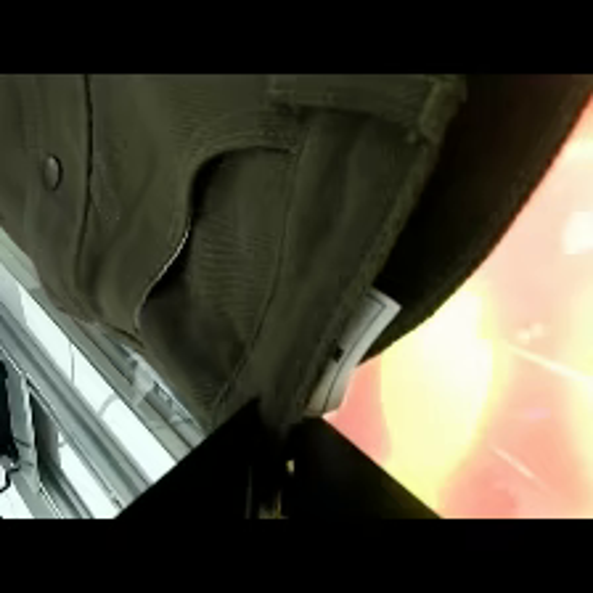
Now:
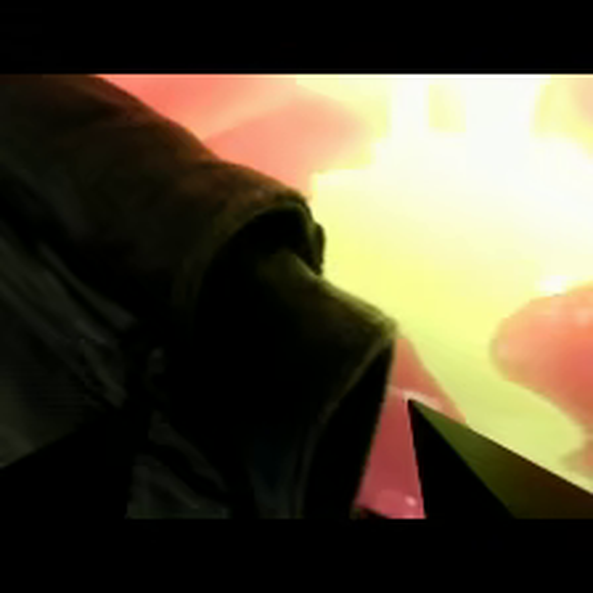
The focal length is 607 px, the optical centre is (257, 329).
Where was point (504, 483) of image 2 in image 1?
on the gripper
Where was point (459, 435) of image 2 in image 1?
on the gripper
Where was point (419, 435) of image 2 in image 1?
on the gripper
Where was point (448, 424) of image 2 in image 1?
on the gripper
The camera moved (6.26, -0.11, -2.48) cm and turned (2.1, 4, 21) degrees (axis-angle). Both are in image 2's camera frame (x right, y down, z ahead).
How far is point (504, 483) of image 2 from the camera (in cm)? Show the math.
Same point in image 1: it moves with the camera, so can't triangulate
Estimated depth ≈ 11.6 cm
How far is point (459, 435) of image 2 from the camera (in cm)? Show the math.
Same point in image 1: it moves with the camera, so can't triangulate
Estimated depth ≈ 14.0 cm
